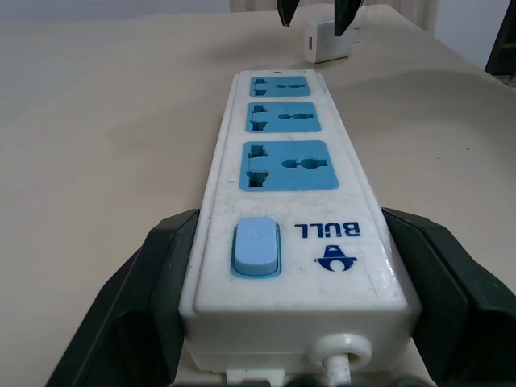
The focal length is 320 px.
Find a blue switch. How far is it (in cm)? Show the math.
Pixel: (256, 253)
Edges: (233, 247), (279, 247)
Apparent size = 279 - 233 = 46 px
True size ~ 1.1 cm
Depth = focal length * true size / apparent size = 320 * 1.1 / 46 = 7.7 cm
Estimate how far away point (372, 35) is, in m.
0.391
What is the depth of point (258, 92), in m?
0.187
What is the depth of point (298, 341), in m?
0.077
